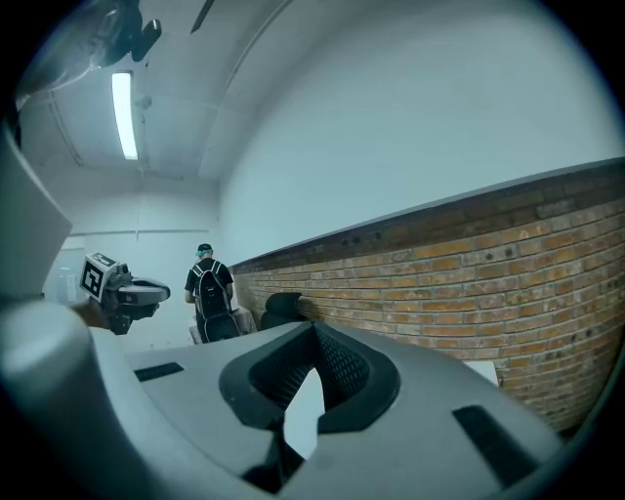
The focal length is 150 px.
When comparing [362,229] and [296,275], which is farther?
[296,275]

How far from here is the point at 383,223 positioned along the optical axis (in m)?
0.661

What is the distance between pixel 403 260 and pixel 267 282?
1.300 meters

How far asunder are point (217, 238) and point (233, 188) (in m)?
1.103

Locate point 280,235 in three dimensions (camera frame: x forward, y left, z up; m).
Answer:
(1.009, 0.229, 0.103)

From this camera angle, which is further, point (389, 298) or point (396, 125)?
point (389, 298)

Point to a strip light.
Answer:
(123, 113)

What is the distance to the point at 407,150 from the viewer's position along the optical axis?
0.427m

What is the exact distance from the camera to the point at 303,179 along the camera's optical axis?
81.9 centimetres

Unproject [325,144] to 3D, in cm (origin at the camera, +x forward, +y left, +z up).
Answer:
(68.4, -6.4, 56.7)

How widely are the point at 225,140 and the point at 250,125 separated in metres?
0.463

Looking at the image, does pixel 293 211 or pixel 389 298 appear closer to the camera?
pixel 389 298

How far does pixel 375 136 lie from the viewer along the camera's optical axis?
502mm

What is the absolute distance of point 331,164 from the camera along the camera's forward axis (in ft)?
2.202

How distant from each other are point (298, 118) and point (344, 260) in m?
1.016

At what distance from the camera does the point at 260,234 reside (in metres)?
1.234

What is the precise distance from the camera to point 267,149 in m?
1.117

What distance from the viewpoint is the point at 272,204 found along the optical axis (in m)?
1.063
